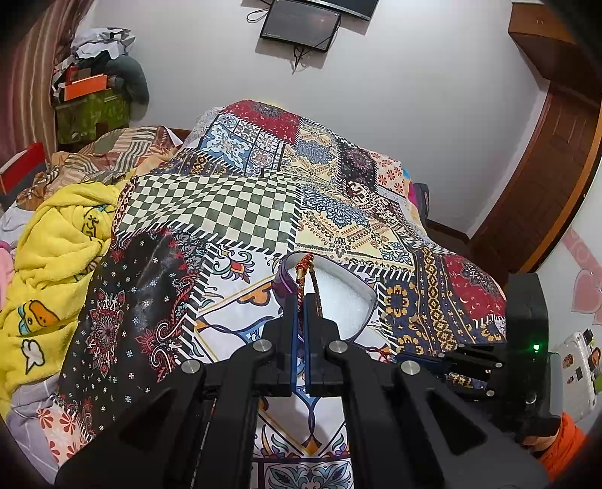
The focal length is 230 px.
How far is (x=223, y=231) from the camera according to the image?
25.1 centimetres

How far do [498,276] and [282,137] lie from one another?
6.242 feet

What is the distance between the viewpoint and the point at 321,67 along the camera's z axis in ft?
3.57

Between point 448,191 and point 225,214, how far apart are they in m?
1.97

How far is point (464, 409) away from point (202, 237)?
0.840 ft

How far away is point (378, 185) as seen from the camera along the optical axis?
2.304ft

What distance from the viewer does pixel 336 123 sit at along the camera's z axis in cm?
134.0

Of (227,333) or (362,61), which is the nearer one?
(227,333)

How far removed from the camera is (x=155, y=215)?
245 mm

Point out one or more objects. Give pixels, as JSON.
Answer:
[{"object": "red-and-gold cord bracelet", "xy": [306, 265]}, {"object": "wooden door", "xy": [546, 181]}, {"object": "yellow blanket", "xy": [57, 256]}]

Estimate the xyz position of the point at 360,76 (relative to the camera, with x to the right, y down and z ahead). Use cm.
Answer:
(35.8, -101.8, 111.4)

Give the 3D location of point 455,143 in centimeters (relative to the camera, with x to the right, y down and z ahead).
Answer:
(117.1, -75.4, 135.7)

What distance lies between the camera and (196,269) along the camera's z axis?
0.687 ft

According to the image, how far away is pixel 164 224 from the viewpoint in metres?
0.22

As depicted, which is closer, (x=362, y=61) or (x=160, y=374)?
(x=160, y=374)

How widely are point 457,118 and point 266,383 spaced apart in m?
1.89

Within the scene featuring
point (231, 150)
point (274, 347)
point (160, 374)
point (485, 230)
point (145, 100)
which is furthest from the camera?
point (485, 230)

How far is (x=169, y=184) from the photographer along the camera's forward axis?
299 millimetres
